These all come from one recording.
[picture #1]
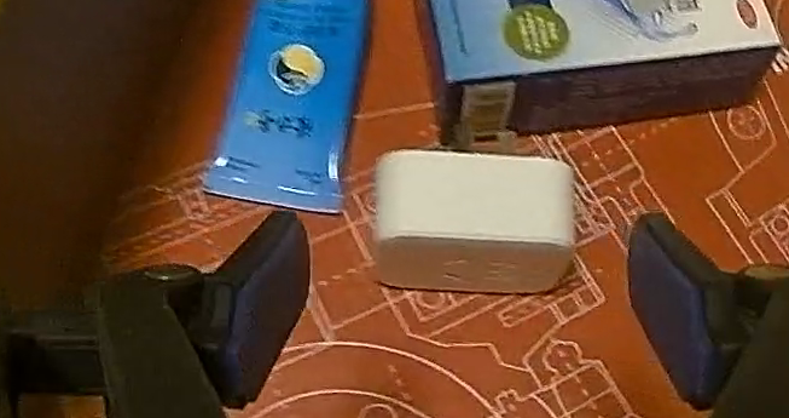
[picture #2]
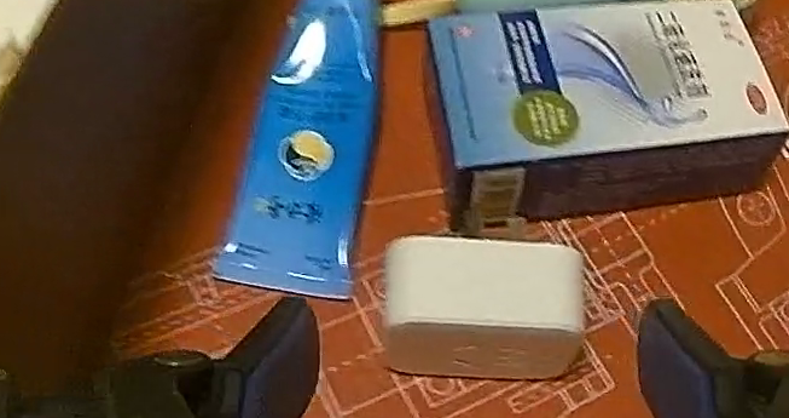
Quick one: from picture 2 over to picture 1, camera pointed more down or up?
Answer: down
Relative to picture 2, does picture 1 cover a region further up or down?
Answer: down
